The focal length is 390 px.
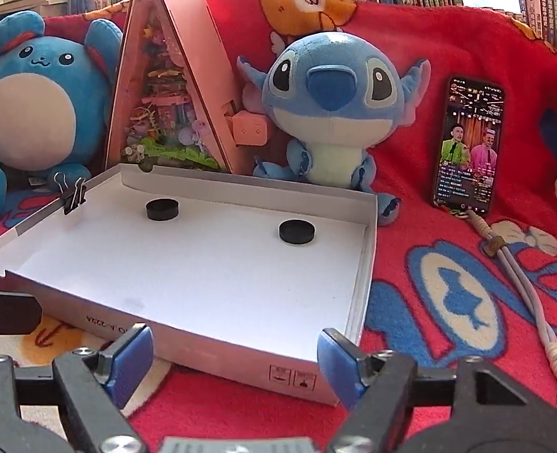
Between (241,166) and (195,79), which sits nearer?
(195,79)

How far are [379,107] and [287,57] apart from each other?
0.343 ft

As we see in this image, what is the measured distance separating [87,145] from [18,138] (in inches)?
3.53

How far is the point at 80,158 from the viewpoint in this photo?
0.452 m

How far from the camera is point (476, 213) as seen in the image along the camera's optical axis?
0.442m

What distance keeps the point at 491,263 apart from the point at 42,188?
537mm

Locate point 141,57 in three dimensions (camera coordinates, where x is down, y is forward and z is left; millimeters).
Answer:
(-189, 396, 148)

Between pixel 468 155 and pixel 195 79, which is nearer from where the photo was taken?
pixel 195 79

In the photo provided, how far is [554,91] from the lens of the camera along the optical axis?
0.399m

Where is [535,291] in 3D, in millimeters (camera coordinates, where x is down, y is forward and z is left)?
(53, 286, -221)

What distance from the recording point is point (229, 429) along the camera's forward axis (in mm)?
198

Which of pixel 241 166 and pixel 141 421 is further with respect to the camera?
pixel 241 166

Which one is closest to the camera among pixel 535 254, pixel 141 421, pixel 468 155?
pixel 141 421

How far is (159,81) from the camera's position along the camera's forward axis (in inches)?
16.18

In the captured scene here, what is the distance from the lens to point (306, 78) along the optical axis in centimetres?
36.2

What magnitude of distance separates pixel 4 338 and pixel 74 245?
0.126m

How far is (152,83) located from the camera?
42.1 centimetres

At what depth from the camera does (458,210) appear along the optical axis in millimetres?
444

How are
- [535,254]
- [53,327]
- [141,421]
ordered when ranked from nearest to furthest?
[141,421] < [53,327] < [535,254]

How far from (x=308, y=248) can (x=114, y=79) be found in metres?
0.284

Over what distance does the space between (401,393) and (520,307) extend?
11.16 inches

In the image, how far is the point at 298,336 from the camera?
26.3cm

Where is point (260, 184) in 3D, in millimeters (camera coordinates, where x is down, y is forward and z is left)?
(-43, 411, 18)
